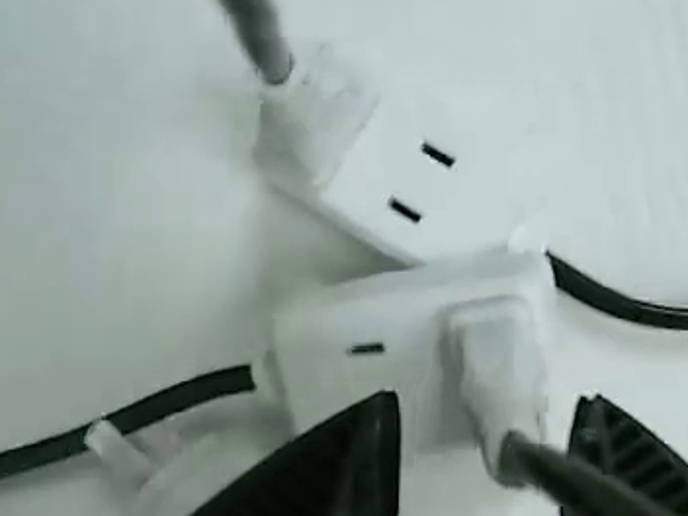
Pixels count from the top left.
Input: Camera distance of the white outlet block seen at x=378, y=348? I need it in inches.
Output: 5.9
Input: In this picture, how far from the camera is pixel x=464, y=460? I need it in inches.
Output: 6.9
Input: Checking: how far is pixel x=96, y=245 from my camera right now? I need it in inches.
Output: 7.8
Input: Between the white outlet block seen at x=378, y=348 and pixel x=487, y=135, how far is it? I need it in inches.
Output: 2.2
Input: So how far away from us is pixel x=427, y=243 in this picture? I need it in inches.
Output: 6.5
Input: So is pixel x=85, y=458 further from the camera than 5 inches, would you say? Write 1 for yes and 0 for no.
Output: 1
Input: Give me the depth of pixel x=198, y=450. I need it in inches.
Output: 7.4
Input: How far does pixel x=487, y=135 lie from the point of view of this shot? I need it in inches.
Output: 7.1
